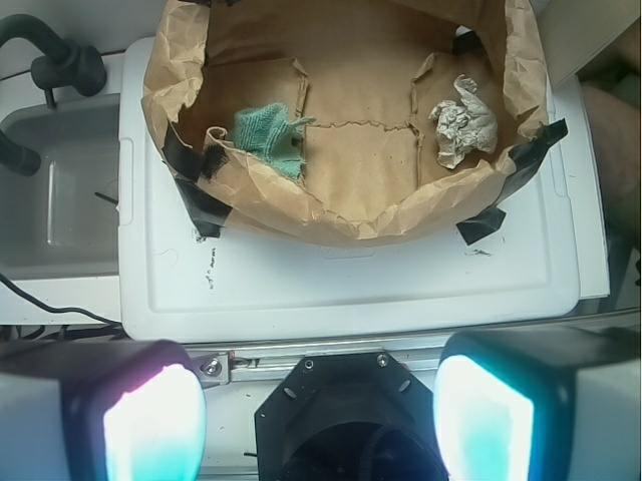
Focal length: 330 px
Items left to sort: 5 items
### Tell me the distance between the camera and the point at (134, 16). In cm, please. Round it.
29 centimeters

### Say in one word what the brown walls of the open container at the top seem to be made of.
paper

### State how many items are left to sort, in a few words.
5 items

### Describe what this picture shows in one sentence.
A gripper hovers over a white plastic surface beside a sink, facing an open brown paper-lined container that holds a green cloth and a crumpled whitish wad.

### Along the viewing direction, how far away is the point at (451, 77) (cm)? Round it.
28 centimeters

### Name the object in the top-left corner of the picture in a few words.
a dark grey faucet

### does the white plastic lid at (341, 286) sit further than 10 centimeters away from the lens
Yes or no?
yes

